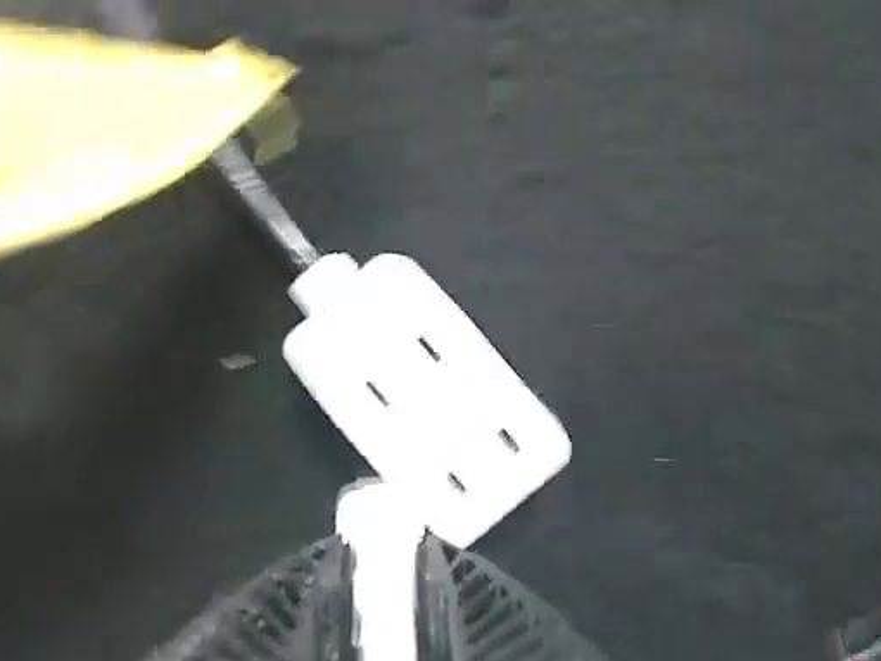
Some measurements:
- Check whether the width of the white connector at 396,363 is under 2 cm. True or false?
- False.
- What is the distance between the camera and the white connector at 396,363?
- 14.0 cm.
